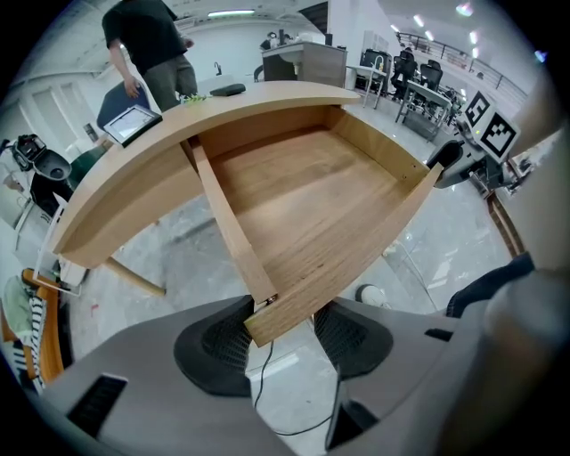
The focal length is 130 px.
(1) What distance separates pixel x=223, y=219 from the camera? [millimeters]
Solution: 113 mm
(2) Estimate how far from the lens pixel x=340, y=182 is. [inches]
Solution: 8.1 in
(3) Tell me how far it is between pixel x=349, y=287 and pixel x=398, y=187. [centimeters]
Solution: 37.5 cm
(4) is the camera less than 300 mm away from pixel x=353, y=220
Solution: Yep
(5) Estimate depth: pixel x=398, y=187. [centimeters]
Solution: 20.4 cm
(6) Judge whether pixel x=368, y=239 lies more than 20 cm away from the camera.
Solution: Nope
